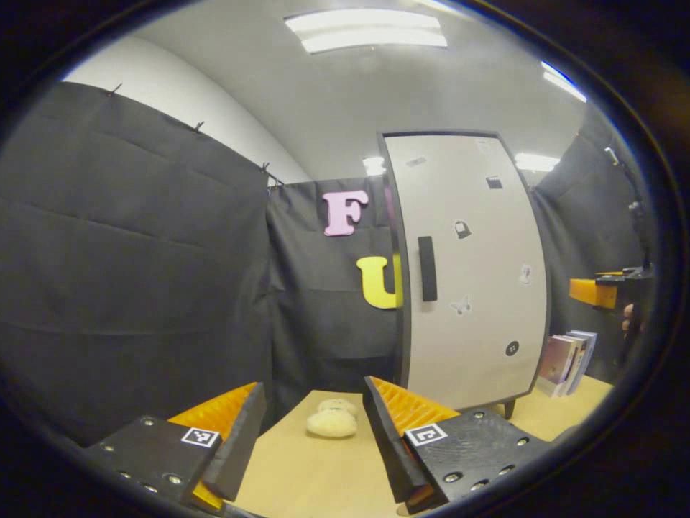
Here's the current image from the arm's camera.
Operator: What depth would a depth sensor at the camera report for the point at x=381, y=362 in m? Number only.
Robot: 1.13
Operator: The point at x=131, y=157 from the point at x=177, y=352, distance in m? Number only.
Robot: 0.92
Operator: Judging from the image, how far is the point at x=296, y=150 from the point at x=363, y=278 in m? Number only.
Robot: 2.54
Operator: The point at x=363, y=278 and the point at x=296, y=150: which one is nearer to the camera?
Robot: point at x=363, y=278
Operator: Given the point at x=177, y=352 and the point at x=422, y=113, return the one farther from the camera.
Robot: point at x=422, y=113
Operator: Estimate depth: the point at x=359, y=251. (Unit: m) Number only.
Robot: 1.40
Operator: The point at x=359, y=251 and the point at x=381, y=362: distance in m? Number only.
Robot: 0.75
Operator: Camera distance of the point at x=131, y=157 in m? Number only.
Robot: 0.52
